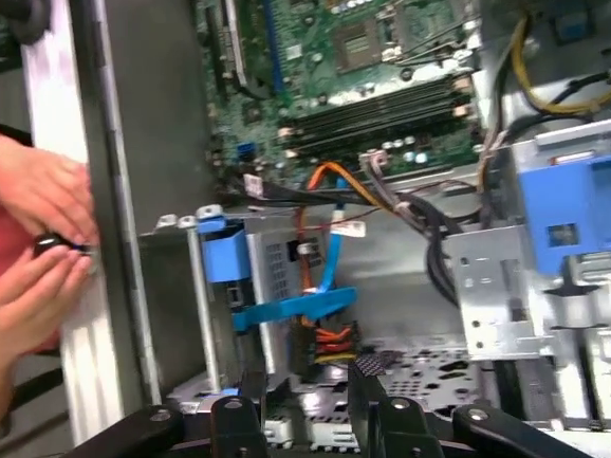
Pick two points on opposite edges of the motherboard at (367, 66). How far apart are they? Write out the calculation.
True size ≈ 24.8 cm
Edge pixels: (206, 72), (469, 63)
Size in the image = √((469 - 206)² + (72 - 63)²) = 263 px
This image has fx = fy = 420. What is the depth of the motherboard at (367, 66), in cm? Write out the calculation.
Depth = focal length · true size / size in the image = 420 · 24.8 / 263 = 39.6 cm
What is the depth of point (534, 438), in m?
0.099
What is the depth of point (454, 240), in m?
0.202
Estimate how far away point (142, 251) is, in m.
0.286
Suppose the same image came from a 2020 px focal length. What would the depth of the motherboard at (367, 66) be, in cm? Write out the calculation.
Depth = focal length · true size / size in the image = 2020 · 24.8 / 263 = 190.5 cm
